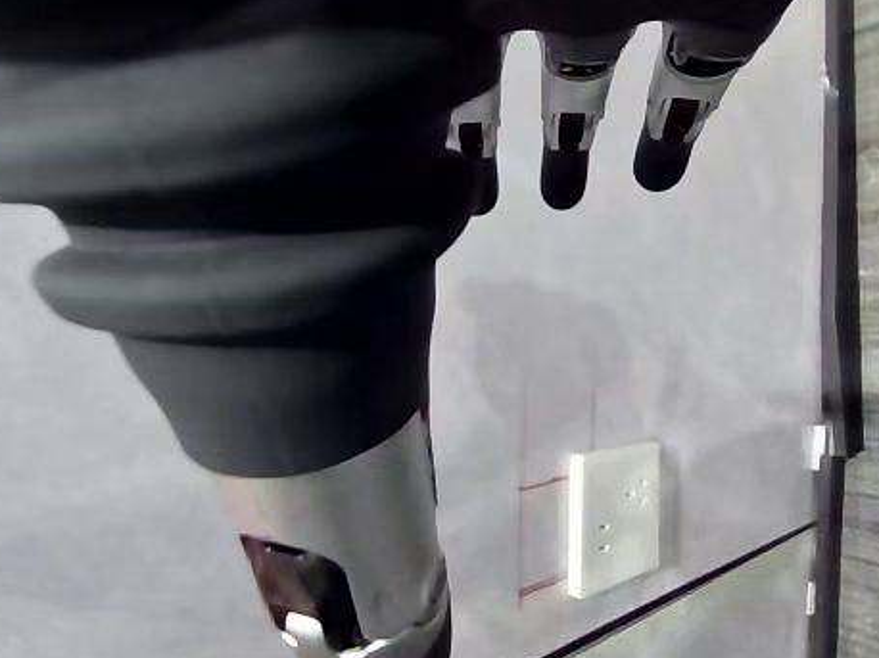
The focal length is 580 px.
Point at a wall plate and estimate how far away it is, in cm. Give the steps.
Position in the image: (615, 482)
Edges: (613, 449), (613, 586)
Size in the image = 586 - 449 = 137 px
Physical size: about 8.7 cm
Depth = focal length * physical size / size in the image = 580 * 8.7 / 137 = 36.8 cm
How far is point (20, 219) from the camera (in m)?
0.177
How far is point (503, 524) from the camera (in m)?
0.314
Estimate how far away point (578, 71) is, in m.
0.132
